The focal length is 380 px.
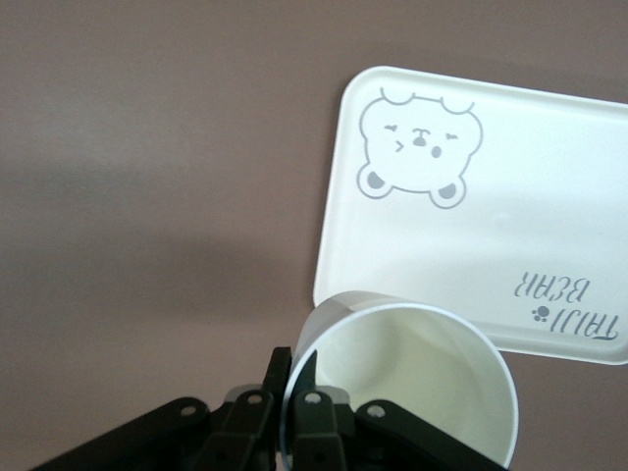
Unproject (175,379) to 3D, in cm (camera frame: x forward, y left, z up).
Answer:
(35.0, 13.1, -12.9)

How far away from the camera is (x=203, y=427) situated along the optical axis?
0.356ft

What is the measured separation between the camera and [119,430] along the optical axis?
0.102 meters

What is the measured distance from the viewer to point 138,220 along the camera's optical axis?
1.067ft

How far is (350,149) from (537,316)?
22.6cm

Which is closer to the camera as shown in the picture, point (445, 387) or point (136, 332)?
point (445, 387)

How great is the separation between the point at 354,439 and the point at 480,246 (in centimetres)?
26.4

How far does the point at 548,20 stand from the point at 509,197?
0.472 feet

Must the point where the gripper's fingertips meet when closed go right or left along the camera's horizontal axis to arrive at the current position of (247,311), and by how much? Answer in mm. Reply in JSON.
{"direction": "left", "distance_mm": 52}

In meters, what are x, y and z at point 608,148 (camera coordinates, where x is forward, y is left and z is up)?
(0.318, -0.246, 0.077)

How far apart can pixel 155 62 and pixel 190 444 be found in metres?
0.298

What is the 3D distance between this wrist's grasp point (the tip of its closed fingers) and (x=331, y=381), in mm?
47

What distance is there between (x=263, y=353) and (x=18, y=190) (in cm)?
25.3

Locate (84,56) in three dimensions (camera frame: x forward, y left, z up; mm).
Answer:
(303, 187, 148)

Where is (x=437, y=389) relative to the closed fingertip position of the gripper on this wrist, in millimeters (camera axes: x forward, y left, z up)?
(24, -70, -12)

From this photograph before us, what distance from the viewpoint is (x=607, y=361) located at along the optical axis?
0.344 meters

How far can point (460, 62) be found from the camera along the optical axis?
0.308 metres

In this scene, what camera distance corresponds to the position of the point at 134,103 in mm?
310

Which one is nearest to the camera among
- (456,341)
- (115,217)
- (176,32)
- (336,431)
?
(336,431)

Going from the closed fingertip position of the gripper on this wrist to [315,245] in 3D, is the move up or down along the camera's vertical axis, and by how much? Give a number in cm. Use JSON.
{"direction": "up", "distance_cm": 5.7}

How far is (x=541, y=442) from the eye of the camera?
365 mm

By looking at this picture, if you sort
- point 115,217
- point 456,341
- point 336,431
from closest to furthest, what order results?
point 336,431 < point 456,341 < point 115,217

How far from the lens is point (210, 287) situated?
1.102ft

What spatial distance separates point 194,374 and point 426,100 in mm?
315

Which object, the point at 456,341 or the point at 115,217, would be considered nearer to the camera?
the point at 456,341

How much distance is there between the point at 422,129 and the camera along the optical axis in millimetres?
314

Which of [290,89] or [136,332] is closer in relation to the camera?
[290,89]
